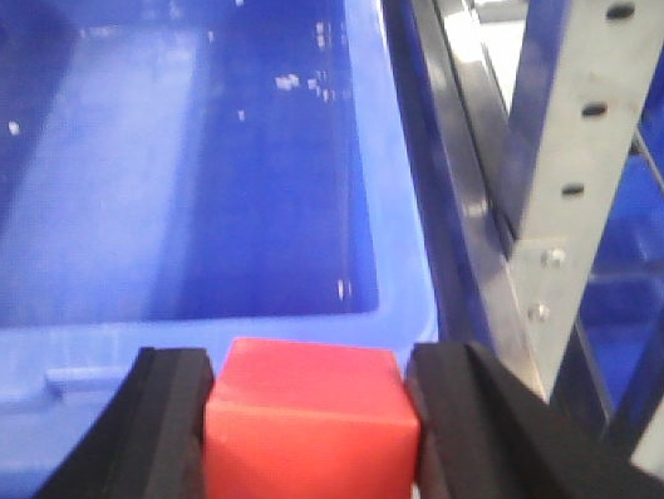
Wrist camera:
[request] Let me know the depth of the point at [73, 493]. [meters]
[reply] 0.073 meters.
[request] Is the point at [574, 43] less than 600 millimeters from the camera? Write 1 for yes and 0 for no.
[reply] 1
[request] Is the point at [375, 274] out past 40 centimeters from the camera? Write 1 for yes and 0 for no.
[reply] 0
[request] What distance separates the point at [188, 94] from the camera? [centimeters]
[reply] 51.8 centimeters.
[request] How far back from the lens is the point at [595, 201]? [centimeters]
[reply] 34.7 centimeters.
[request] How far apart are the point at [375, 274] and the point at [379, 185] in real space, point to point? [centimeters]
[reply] 3.7 centimeters.
